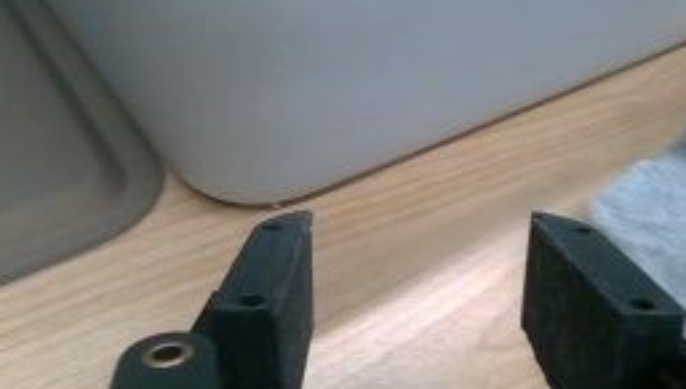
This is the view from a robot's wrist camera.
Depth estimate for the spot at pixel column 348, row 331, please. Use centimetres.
14.5 centimetres
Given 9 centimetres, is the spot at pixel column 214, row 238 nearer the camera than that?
No
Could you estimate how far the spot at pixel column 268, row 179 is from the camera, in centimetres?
16.1 centimetres
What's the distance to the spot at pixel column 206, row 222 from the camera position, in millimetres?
166 millimetres
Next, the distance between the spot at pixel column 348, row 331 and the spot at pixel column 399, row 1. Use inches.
3.2 inches
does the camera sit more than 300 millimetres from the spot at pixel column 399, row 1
No
